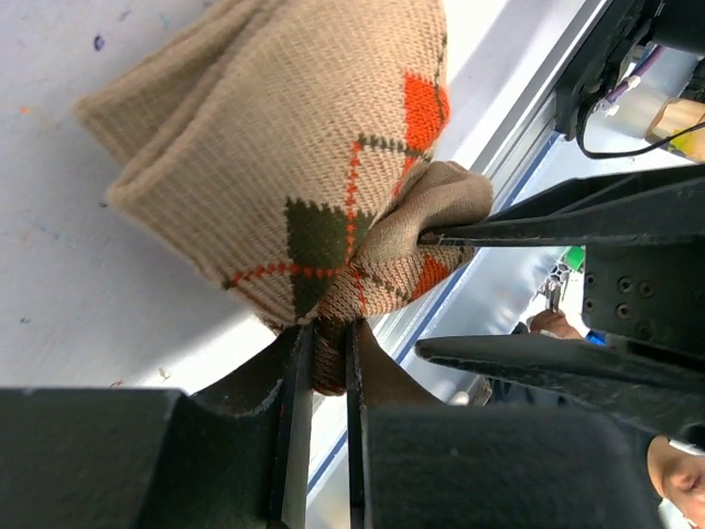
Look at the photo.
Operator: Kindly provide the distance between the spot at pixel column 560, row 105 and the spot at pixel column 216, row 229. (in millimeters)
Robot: 249 mm
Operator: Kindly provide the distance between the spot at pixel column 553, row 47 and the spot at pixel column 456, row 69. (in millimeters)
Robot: 91 mm
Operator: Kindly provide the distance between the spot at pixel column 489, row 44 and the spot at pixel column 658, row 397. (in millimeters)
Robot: 136 mm
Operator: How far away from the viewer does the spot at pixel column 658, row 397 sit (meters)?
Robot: 0.12 m
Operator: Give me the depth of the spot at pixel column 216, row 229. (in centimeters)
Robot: 8 cm
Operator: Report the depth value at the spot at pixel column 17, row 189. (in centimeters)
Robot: 8 cm
